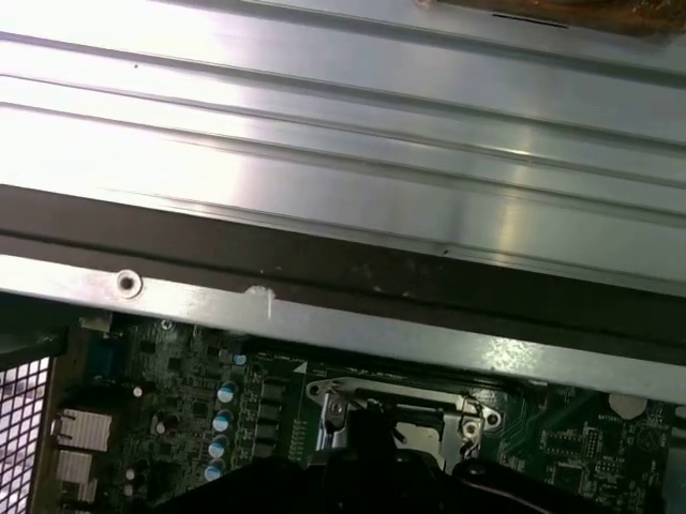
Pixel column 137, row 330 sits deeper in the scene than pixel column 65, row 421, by 30 mm.
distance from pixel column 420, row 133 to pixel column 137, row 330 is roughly 189 mm
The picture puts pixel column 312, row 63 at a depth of 239 mm.
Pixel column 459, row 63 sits 241 mm from the camera.
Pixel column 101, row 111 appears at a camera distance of 239 mm.
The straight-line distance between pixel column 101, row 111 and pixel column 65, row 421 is 166 mm.
